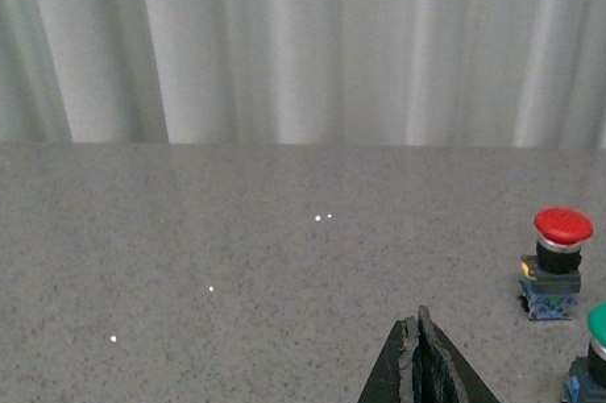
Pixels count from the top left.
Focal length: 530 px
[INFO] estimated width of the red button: 3.7 cm
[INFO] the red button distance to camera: 35.1 cm
